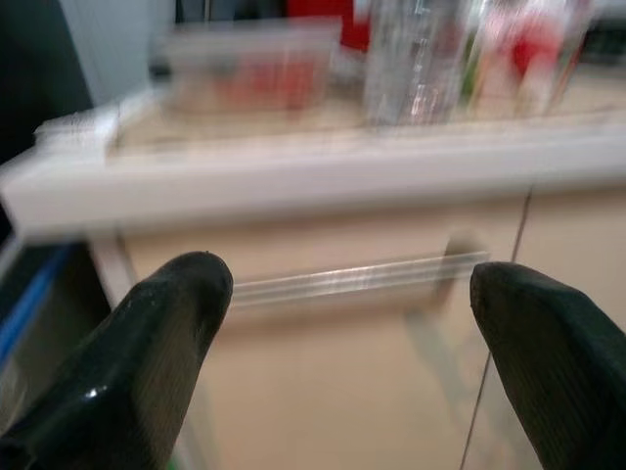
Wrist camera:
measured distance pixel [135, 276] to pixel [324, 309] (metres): 0.15
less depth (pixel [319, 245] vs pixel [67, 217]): pixel [67, 217]
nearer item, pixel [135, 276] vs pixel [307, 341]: pixel [135, 276]
